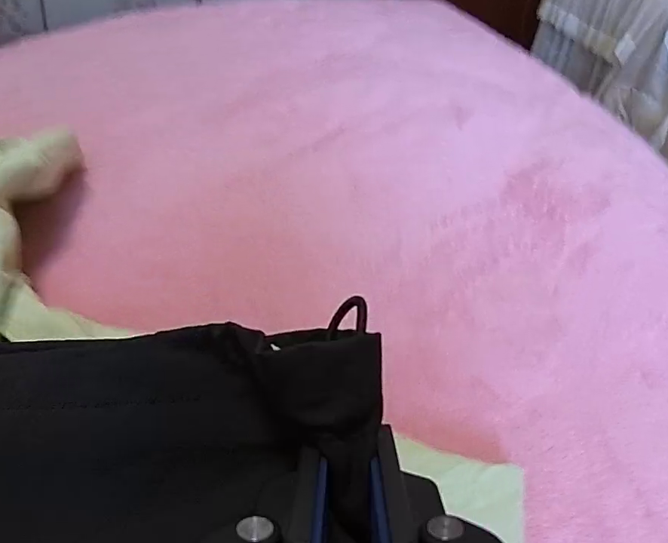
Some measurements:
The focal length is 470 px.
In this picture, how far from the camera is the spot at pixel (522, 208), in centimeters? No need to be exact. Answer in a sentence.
The distance from the camera to the spot at pixel (522, 208) is 30 centimeters.
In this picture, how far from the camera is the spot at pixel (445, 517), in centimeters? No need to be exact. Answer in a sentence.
The distance from the camera to the spot at pixel (445, 517) is 7 centimeters.
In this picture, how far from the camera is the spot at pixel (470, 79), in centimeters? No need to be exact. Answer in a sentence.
The distance from the camera to the spot at pixel (470, 79) is 52 centimeters.
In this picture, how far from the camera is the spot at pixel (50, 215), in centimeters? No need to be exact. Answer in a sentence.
The distance from the camera to the spot at pixel (50, 215) is 29 centimeters.
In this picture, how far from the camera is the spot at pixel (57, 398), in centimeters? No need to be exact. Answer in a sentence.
The distance from the camera to the spot at pixel (57, 398) is 14 centimeters.
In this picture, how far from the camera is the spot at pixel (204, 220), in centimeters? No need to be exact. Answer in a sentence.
The distance from the camera to the spot at pixel (204, 220) is 28 centimeters.
